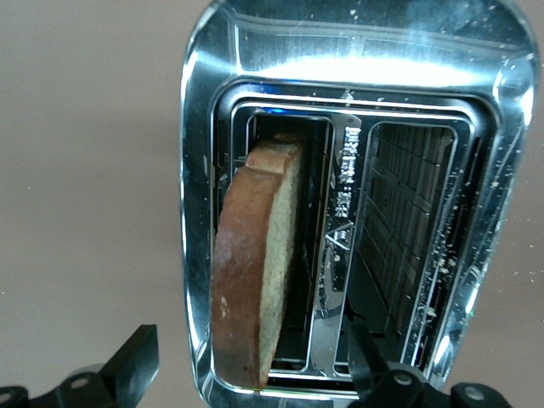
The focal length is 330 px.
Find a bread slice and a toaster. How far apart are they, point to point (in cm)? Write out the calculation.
Bread slice: at (257, 220), depth ≈ 11.4 cm
Toaster: at (409, 93), depth ≈ 13.1 cm
Gap across the image ≈ 7.8 cm
Depth gap = 13.1 - 11.4 = 1.7 cm
Total distance = √(gap across the image² + depth gap²) = √(7.8² + 1.7²) = 8.0 cm
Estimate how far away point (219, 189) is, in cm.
14.9
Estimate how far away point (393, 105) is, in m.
0.13
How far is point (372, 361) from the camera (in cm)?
11.7
